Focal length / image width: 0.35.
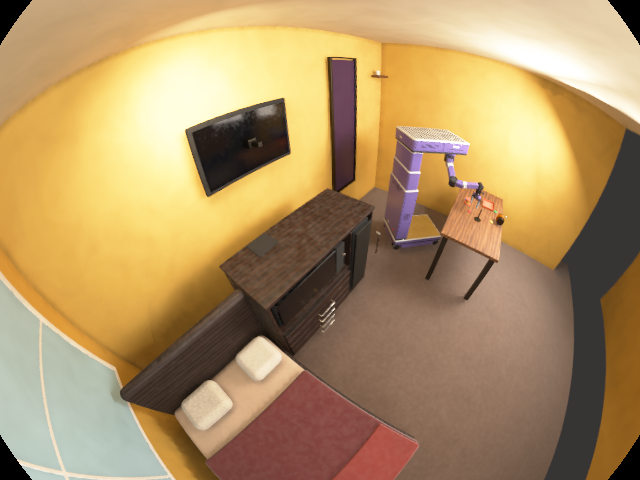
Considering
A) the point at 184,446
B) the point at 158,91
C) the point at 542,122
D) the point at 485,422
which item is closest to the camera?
the point at 158,91

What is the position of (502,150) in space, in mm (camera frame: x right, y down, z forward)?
(2580, -1265, 2281)

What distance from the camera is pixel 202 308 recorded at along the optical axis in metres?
2.098

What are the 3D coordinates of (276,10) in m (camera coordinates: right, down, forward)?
(-0.276, -1.457, 0.882)

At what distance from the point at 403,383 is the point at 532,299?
91.68 inches

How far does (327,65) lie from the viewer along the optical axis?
197.9 centimetres

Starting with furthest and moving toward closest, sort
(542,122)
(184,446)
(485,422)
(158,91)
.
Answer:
(542,122) → (485,422) → (184,446) → (158,91)

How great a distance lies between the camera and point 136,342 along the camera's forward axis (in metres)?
1.501

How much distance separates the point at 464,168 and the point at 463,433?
344.9cm

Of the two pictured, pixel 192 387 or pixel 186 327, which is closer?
pixel 192 387

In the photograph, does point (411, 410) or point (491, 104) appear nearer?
point (411, 410)

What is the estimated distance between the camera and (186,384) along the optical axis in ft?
3.999

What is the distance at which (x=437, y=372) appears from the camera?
177.1 centimetres

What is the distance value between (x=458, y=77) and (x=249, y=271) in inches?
136.39

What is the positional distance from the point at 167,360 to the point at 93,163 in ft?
4.341

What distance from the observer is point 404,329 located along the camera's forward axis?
7.135 feet

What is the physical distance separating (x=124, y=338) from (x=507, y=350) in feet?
13.098

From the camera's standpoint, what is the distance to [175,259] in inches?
65.01

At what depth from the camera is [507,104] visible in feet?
6.102

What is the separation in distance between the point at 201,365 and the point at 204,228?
1127mm

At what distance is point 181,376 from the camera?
1157 millimetres

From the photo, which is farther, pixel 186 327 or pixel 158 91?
pixel 186 327

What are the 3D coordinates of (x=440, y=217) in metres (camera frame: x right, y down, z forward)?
(2.078, -0.388, 3.506)
